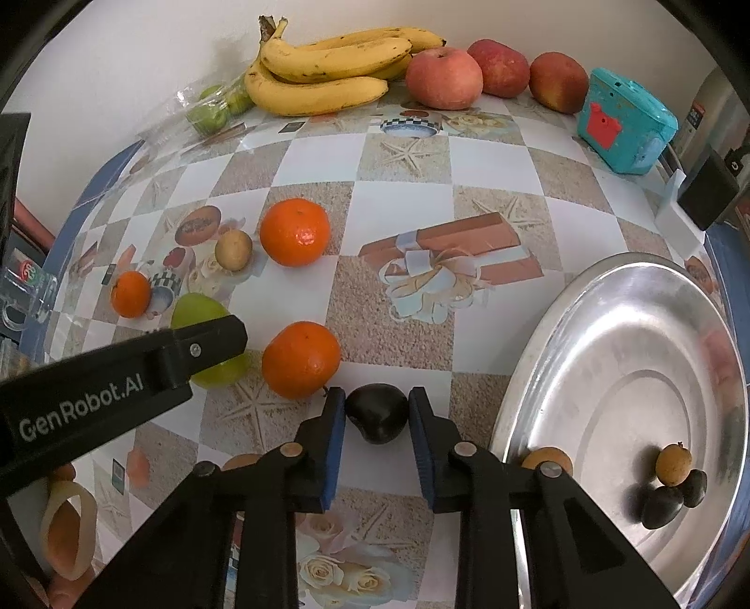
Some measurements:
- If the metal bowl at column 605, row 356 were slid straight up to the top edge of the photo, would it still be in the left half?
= no
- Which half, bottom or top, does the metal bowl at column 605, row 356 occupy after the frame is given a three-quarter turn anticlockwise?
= bottom
